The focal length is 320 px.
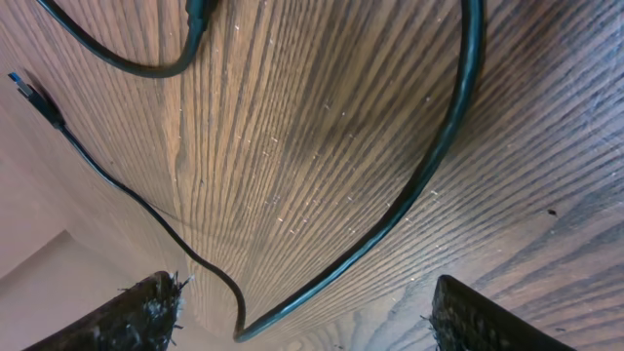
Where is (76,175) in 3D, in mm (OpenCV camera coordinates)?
(-259, 1, 349)

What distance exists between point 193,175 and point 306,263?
9.6 centimetres

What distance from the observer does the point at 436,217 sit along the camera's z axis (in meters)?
0.13

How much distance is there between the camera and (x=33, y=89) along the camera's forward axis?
8.87 inches

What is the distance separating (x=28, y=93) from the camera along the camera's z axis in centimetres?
22.4

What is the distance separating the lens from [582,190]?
0.09 m

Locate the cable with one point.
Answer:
[408,203]

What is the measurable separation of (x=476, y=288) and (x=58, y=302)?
3.002ft

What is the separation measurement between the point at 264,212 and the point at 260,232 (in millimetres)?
29

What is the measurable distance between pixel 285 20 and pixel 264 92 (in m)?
0.03

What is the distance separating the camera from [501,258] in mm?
126

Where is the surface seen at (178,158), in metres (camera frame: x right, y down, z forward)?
(-0.083, -0.010, 0.200)

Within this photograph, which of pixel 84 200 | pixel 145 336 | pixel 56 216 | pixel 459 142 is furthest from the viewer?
pixel 56 216

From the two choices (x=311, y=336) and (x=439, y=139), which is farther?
(x=311, y=336)

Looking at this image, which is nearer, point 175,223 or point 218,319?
point 175,223

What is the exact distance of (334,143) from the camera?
0.414 feet

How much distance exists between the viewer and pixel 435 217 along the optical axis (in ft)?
0.42

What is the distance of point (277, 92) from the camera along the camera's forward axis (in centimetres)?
12.2
